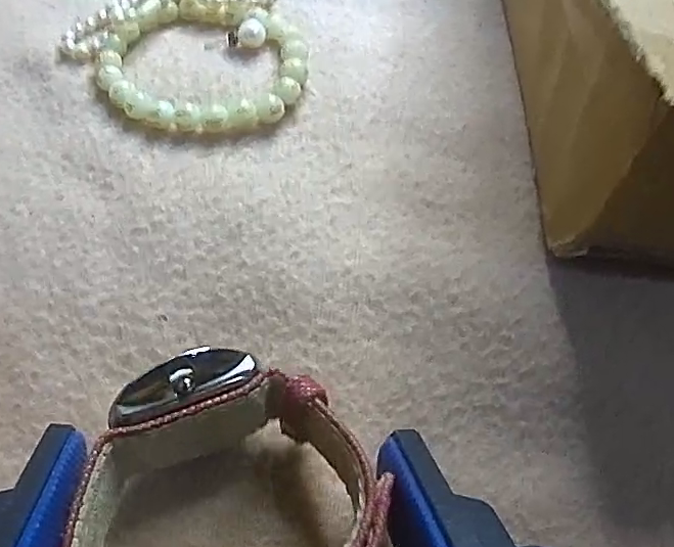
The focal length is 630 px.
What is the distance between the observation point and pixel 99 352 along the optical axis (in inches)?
5.31

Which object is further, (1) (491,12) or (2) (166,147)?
(1) (491,12)

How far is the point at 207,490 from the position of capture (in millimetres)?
125

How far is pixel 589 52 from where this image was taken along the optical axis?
116 millimetres

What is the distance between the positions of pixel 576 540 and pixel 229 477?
3.14 inches

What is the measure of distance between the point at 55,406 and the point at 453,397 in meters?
0.089

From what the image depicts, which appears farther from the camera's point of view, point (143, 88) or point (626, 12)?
point (626, 12)

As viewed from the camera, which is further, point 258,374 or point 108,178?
point 108,178

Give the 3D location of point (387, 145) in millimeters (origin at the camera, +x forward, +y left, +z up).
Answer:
(167, -14, 34)

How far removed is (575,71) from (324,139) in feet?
0.227

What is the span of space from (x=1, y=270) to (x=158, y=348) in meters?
0.046

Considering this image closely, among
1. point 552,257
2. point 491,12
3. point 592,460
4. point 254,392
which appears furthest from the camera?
point 491,12

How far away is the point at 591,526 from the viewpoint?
0.422 feet

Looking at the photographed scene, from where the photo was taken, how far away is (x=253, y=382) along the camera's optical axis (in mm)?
114

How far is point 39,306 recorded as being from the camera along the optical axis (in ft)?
0.452

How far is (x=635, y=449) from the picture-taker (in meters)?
0.137

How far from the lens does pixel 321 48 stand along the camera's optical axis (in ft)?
0.594

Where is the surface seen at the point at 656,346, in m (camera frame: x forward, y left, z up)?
(0.149, -0.084, -0.018)

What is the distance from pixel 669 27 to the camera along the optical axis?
0.660 ft

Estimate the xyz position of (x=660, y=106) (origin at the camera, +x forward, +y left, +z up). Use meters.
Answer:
(0.099, -0.059, 0.029)

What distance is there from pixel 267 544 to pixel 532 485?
0.060 m

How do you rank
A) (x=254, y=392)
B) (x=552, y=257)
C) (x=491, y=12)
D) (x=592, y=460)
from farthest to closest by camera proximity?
(x=491, y=12), (x=552, y=257), (x=592, y=460), (x=254, y=392)

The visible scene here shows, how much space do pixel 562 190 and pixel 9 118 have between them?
0.497ft
